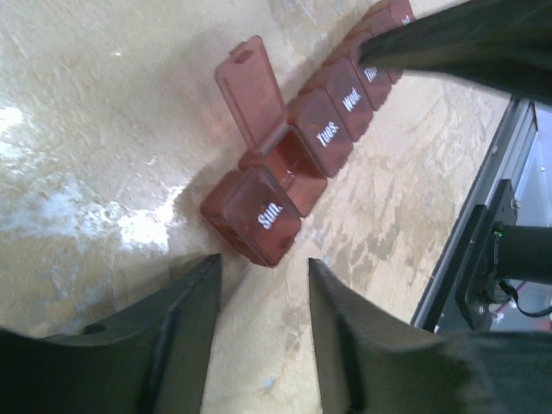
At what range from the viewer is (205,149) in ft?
0.485

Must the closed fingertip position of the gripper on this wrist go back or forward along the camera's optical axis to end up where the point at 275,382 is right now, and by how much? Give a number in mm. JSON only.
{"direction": "forward", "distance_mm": 33}

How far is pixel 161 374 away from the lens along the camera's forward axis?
0.074 meters

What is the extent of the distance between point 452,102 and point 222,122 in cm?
27.4

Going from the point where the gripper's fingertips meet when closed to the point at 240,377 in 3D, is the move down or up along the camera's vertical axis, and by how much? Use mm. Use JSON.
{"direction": "down", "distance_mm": 58}

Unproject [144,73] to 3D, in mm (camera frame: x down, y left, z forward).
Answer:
(-53, 53, 129)

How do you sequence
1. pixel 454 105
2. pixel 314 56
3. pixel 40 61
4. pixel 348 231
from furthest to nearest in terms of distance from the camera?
pixel 454 105
pixel 348 231
pixel 314 56
pixel 40 61

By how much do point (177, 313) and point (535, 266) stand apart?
39.5cm

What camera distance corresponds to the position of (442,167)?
0.318 metres

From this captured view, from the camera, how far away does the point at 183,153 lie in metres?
0.141

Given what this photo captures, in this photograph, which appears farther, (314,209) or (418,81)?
(418,81)

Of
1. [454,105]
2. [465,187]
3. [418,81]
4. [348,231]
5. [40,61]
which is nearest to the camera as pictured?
[40,61]

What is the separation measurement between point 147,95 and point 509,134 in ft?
1.637

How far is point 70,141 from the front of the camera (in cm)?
11.3

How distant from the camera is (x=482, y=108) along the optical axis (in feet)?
1.289

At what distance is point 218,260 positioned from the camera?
0.471ft

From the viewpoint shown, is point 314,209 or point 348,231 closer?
point 314,209

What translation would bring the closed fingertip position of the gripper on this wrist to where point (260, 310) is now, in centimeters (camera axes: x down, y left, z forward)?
(2.7, 0.2, 2.4)

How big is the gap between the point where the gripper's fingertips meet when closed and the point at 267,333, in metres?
0.049

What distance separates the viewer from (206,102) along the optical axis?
0.484 ft

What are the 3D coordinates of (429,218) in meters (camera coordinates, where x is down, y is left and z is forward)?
(0.008, -0.135, 0.304)

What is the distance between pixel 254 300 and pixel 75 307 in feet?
0.262

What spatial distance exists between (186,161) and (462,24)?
0.107 meters

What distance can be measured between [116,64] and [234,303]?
0.367 ft

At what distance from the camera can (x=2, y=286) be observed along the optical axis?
0.102 metres

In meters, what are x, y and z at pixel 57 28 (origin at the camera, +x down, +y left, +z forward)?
(-0.060, 0.074, 0.109)

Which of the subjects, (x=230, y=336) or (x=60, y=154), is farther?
(x=230, y=336)
